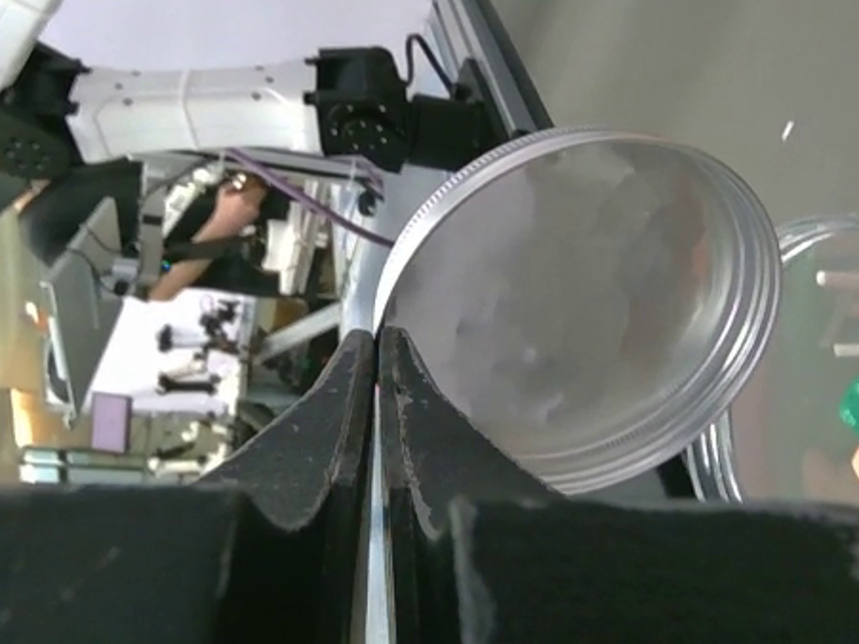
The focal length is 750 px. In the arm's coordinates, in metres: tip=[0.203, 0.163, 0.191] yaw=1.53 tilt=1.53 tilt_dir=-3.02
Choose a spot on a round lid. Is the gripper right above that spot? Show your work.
Round lid: at (581, 290)
Spot straight below the gripper: (680, 376)
Offset right in the image ~ 0.005 m (measured parallel to the ground, though from here the point appears left of the landing spot)
Offset up in the image ~ 0.016 m
Image right, in the arm's axes = (cos(yaw), sin(yaw)) = (cos(1.53), sin(1.53)) = (0.041, 0.999)
Image up, in the arm's axes = (-sin(yaw), cos(yaw)) = (-0.999, 0.041)
Move = offset right * image right + offset up * image up = 0.005 * (0.041, 0.999) + 0.016 * (-0.999, 0.041) = (-0.016, 0.006) m
Target = tip + move = (0.203, 0.163) + (-0.016, 0.006) = (0.187, 0.169) m
Distance to move = sqrt((-0.016)**2 + 0.006**2) = 0.017 m
Lined up (within 0.02 m)? 0.017 < 0.02, so yes
